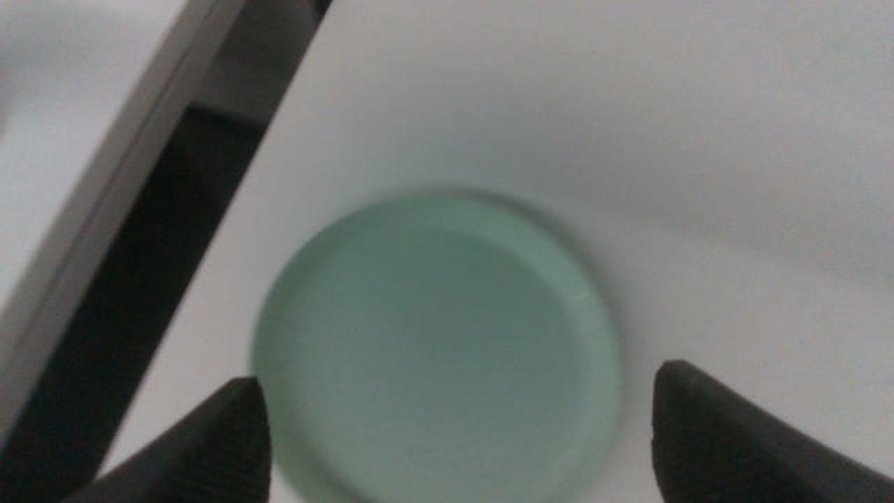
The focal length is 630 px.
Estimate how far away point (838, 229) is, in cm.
37.6
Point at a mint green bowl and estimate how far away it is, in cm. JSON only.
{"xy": [436, 361], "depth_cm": 33.3}
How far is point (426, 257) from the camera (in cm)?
35.6
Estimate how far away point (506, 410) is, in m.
0.325
